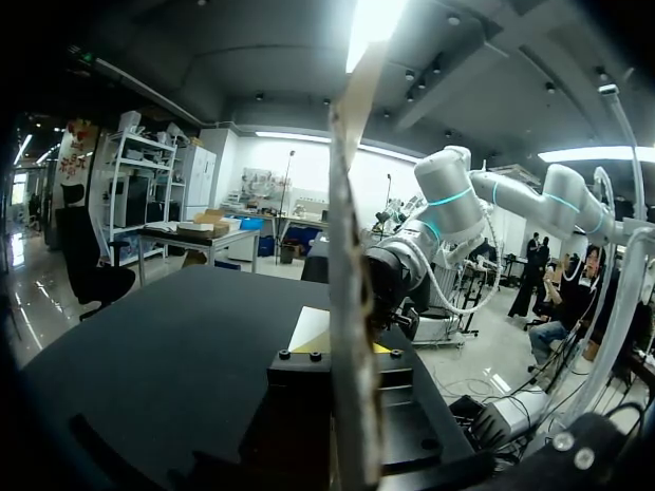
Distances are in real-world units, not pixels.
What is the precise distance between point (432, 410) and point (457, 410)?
1.07m

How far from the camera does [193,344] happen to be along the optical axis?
1.037 ft

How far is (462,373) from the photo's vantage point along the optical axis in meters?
1.26

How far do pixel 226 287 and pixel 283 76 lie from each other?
393.9 centimetres

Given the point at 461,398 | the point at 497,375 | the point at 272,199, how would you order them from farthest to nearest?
the point at 272,199 → the point at 497,375 → the point at 461,398

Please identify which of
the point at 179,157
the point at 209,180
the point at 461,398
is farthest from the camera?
the point at 209,180

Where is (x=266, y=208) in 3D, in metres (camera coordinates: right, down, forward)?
(-1.303, -0.795, 4.606)

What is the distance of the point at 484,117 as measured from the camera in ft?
9.04

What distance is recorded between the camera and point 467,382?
3.767ft

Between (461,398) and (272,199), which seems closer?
(461,398)

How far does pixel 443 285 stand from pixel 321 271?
4.134 feet

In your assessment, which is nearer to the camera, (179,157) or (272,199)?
(179,157)

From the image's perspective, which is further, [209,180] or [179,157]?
[209,180]

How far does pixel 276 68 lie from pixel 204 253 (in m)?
3.13

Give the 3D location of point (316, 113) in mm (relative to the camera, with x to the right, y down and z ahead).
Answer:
(-260, -2730, 4015)

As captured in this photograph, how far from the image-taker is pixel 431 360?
4.769 feet

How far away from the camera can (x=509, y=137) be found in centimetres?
295.0

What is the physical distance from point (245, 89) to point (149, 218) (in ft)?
9.97

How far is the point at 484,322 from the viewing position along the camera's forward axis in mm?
2189

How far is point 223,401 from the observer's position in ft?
0.71

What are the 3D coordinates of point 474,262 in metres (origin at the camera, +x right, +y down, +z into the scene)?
(1.417, 0.153, 1.804)

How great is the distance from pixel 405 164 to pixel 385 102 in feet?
5.22

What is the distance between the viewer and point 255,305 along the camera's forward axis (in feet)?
1.72
